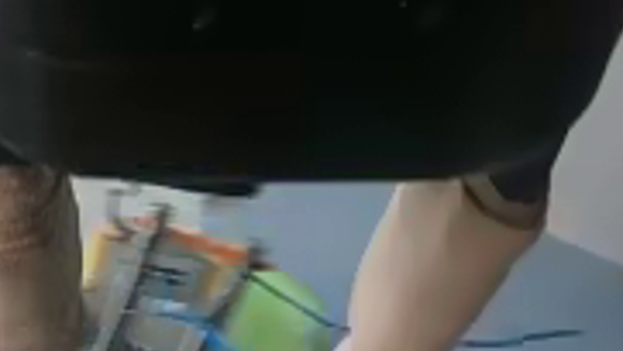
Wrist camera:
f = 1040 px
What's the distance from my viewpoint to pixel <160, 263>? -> 279mm
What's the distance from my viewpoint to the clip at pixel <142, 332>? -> 286mm
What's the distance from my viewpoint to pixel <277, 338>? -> 758mm
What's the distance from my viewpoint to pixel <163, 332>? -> 287mm
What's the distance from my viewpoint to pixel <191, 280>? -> 283mm
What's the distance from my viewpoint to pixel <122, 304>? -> 282mm
